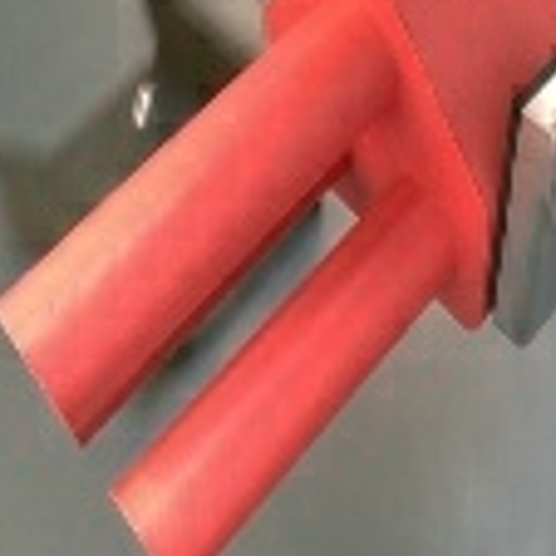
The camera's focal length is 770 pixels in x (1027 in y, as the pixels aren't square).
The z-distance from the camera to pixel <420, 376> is 326 mm.
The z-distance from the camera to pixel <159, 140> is 395 mm.
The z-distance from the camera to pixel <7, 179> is 356 mm.
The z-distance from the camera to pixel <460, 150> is 107 mm.
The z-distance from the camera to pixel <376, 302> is 118 mm.
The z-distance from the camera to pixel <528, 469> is 300 mm.
